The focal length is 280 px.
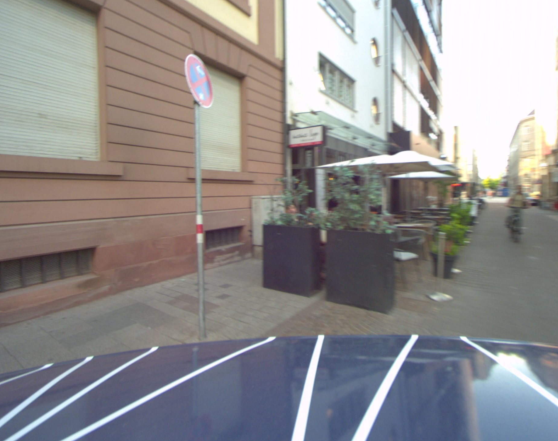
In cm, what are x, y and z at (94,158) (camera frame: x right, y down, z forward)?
(-252, -89, 427)

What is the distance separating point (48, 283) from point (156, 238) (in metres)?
1.32

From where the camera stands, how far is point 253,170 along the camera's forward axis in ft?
21.0

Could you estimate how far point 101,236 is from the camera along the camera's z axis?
429cm

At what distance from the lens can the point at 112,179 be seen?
4328 mm

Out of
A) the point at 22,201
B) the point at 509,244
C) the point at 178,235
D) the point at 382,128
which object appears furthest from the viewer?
the point at 382,128

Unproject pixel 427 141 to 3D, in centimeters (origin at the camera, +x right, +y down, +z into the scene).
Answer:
(1287, -682, 2176)

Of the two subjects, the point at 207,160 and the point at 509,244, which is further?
the point at 509,244

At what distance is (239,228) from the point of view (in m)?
6.20

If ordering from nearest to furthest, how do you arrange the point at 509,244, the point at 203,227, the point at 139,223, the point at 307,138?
the point at 139,223 < the point at 203,227 < the point at 307,138 < the point at 509,244

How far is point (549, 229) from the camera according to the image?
416 inches

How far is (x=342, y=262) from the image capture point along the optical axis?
3499mm

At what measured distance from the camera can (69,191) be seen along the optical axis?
4.03m

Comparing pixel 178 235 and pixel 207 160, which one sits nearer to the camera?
pixel 178 235

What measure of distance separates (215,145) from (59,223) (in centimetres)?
285

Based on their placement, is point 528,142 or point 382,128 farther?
point 528,142

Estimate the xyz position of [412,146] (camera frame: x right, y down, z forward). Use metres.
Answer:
(6.78, -3.70, 12.92)

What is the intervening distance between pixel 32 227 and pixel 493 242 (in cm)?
1094

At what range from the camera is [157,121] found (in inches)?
186

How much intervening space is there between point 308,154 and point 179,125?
4.37 meters

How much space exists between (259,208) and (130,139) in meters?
2.65

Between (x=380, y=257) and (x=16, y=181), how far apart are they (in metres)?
4.25

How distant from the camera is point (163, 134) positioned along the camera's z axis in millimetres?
4820
